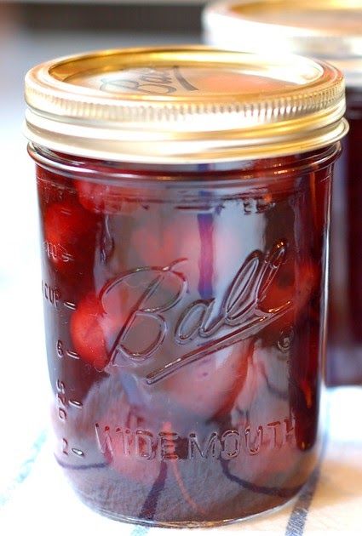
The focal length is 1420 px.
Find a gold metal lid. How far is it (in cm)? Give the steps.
Pixel: (184, 105)
Edge pixels: (28, 105), (342, 105)
Apparent size = 342 − 28 = 314 px
Physical size ≈ 8.9 cm
Distance = focal length × physical size ÷ apparent size = 1420 × 8.9 ÷ 314 = 40.2 cm
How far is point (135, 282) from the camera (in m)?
0.407
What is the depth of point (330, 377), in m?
0.528
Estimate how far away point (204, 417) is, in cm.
41.7
